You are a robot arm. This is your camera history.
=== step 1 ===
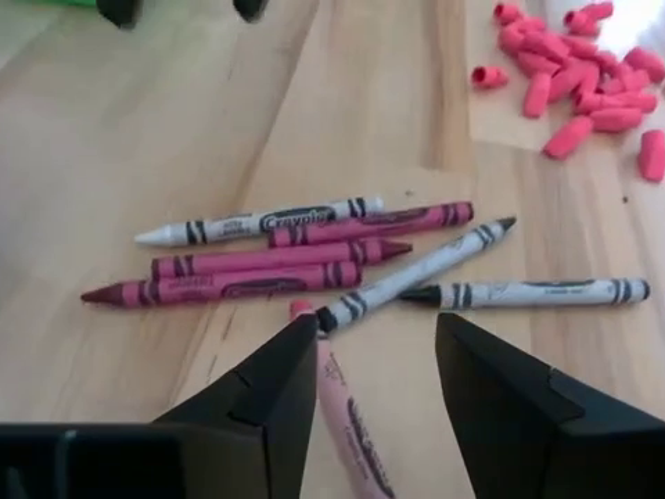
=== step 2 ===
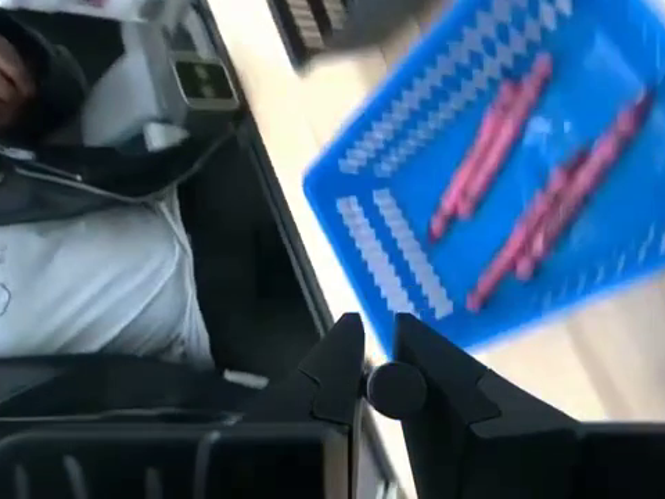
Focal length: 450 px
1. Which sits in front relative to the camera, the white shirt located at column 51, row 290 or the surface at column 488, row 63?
The surface at column 488, row 63 is the nearer one.
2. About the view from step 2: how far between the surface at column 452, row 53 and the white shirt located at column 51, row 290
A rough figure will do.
About 360mm, straight-line.
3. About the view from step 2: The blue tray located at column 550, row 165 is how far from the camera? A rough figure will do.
Roughly 190mm from the viewpoint.
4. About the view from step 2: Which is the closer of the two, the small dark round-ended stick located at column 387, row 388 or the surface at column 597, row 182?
Pretty sure it's the small dark round-ended stick located at column 387, row 388.
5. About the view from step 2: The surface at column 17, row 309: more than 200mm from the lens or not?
yes
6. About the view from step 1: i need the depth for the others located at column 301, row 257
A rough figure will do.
Estimated at 157mm.
